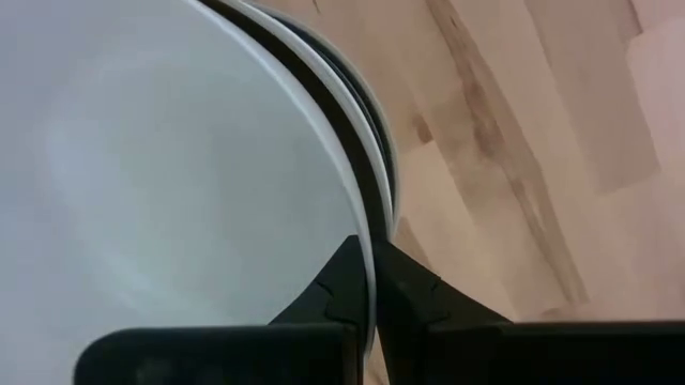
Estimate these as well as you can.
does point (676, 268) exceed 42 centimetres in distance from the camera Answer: No.
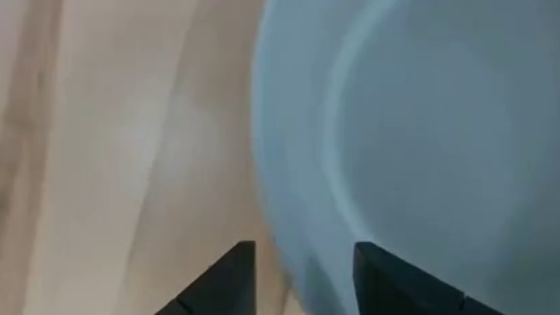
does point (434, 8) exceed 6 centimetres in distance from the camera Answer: Yes.
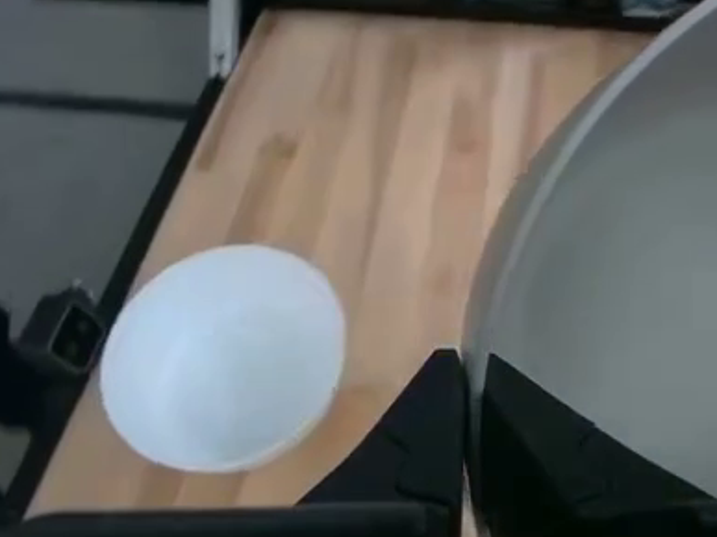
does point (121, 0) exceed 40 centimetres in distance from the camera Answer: Yes.
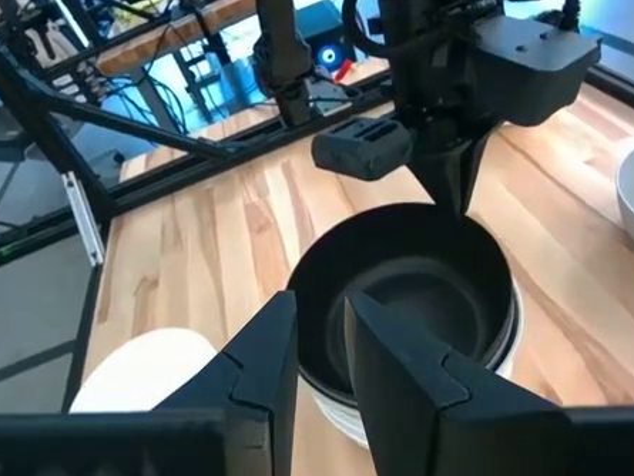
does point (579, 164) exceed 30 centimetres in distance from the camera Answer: Yes.
